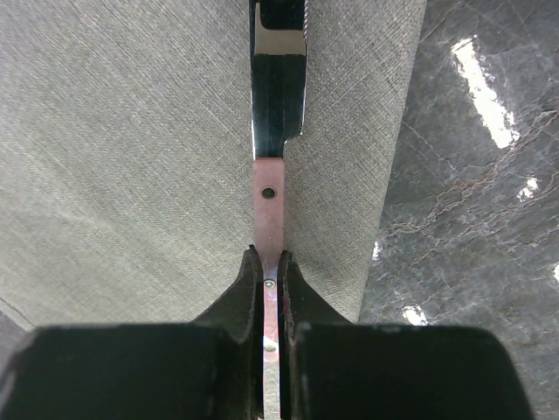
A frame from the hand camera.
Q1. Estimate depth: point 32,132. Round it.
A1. 16 centimeters

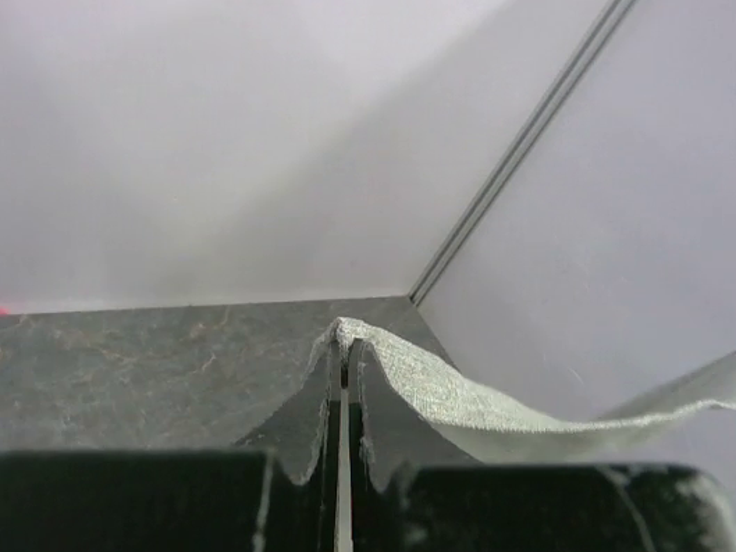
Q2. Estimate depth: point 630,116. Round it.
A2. 87 centimeters

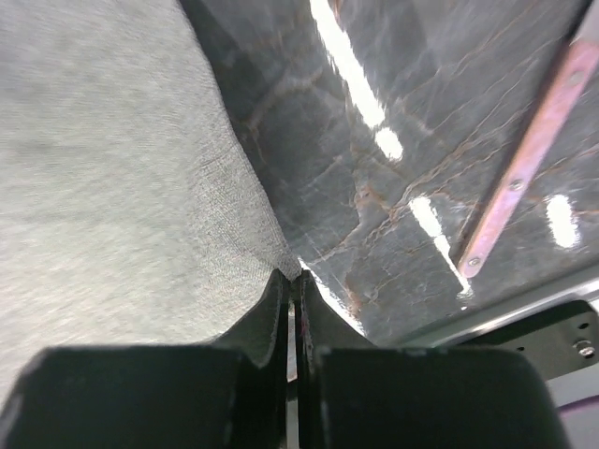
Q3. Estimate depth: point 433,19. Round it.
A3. 13 centimeters

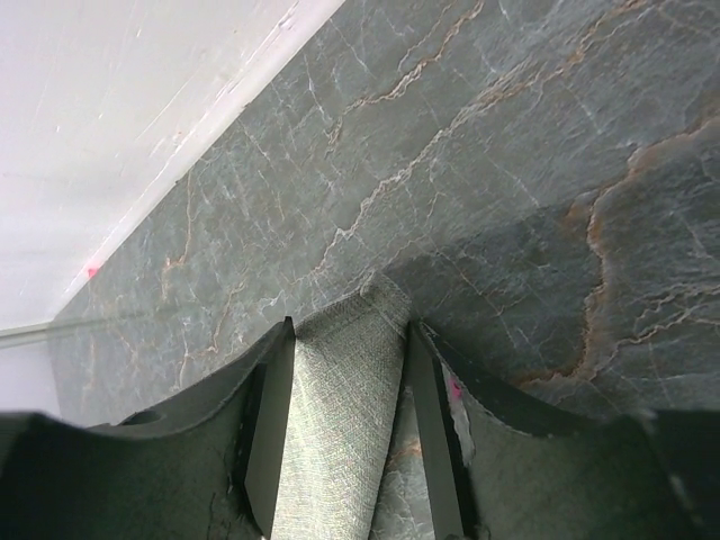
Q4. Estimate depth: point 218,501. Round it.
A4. 7 centimeters

